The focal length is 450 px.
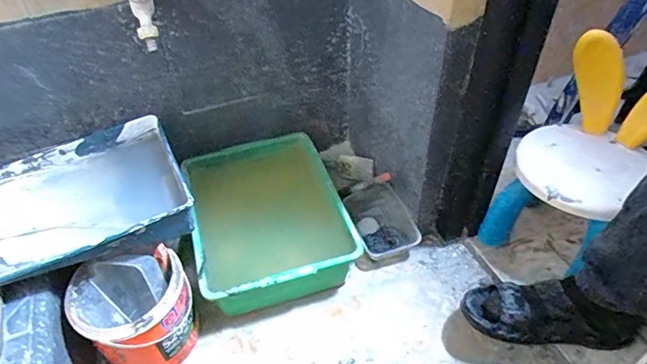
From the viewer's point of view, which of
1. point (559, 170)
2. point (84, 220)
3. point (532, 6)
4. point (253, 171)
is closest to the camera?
point (532, 6)

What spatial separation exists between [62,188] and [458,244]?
2.664ft

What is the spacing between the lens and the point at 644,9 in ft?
2.745

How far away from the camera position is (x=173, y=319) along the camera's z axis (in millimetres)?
731

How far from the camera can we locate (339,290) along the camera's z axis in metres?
0.917

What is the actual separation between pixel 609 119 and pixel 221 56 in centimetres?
76.1

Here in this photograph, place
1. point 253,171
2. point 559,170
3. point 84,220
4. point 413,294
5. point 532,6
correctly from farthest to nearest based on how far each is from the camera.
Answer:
point 253,171 > point 413,294 > point 559,170 > point 84,220 > point 532,6

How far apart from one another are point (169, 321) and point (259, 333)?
7.58 inches

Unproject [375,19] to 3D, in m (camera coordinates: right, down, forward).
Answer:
(0.096, -0.306, 0.857)

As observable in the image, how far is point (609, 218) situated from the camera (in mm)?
753

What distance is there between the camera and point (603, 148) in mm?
866

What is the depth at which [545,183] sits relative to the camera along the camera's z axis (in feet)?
2.657

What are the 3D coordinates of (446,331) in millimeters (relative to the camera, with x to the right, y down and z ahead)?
(228, 281, 854)

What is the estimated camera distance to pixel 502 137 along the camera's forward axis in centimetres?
81.4

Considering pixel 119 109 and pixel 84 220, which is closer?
pixel 84 220

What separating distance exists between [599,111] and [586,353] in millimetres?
428

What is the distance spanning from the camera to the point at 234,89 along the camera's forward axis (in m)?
0.993

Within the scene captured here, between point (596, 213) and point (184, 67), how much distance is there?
80.5 centimetres

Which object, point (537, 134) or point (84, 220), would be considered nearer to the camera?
point (84, 220)

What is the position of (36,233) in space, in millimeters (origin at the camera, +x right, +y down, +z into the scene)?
(-486, 87, 724)

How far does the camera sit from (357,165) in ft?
3.640

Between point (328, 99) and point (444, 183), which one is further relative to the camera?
point (328, 99)

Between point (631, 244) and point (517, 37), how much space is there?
0.345 meters
